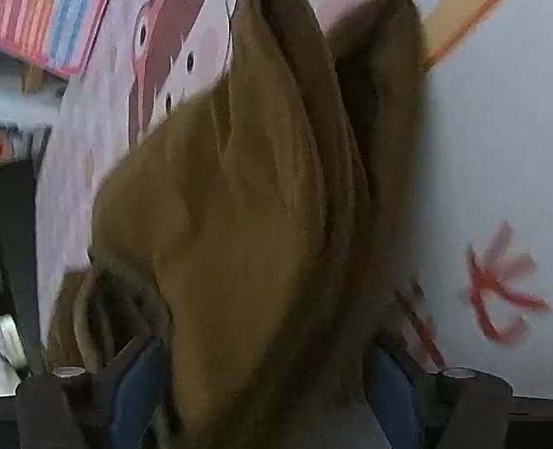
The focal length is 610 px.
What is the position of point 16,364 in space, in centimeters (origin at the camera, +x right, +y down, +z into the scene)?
(-37.2, 20.4, 81.3)

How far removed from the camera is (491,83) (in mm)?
144

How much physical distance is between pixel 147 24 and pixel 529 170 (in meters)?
0.320

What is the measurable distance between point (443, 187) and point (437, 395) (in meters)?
0.074

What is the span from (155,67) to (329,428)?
0.258m

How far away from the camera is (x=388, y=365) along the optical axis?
115mm

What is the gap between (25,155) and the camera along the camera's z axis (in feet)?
2.875

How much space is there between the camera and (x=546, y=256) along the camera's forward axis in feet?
0.427

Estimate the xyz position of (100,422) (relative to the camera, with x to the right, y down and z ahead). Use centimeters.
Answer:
(-2.8, 3.2, 9.2)

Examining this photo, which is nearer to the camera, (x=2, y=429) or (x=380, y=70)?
(x=2, y=429)

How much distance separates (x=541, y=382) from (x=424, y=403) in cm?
4.9

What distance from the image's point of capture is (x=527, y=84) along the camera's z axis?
0.442ft

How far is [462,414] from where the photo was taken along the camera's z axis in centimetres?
8.4

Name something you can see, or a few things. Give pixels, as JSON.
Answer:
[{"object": "garment", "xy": [261, 162]}]

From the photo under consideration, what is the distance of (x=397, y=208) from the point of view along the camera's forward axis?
0.160 meters

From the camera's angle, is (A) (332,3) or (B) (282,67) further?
(A) (332,3)

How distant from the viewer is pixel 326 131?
14.1 centimetres

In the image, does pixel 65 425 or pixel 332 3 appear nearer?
pixel 65 425
